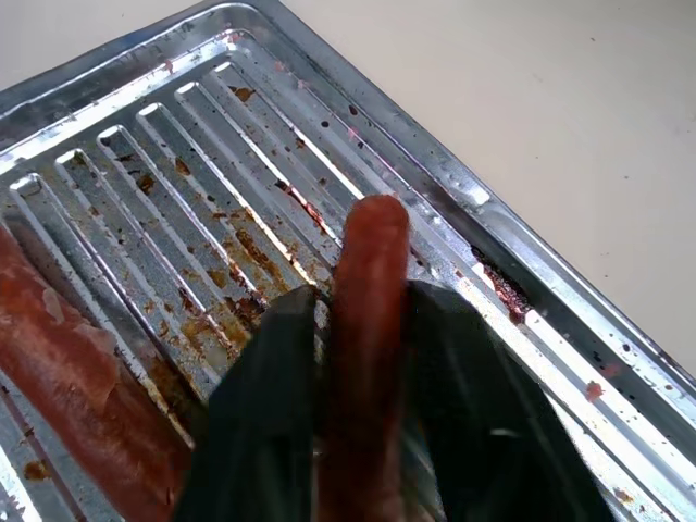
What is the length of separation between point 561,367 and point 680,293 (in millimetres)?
39

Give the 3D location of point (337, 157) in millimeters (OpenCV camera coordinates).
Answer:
(-1, -30, 126)

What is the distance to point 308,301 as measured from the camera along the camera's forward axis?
85 millimetres

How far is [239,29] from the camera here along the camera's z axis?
143 mm

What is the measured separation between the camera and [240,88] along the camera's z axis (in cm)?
13.4

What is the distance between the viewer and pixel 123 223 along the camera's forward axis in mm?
119

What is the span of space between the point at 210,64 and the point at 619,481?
6.30 inches

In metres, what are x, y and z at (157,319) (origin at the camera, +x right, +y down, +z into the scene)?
(-0.047, 0.015, 0.108)

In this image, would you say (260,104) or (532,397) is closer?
(532,397)

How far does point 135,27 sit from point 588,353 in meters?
0.171

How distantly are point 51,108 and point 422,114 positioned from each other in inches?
4.42

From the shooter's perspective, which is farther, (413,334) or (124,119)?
(124,119)

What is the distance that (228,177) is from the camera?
0.124 meters

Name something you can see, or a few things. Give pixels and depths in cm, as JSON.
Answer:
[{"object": "red-brown sausage", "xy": [370, 234], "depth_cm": 9.3}]

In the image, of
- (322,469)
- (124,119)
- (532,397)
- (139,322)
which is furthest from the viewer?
(124,119)

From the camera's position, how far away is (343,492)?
8.2 cm

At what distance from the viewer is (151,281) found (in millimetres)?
113

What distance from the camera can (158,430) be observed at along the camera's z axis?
0.092m
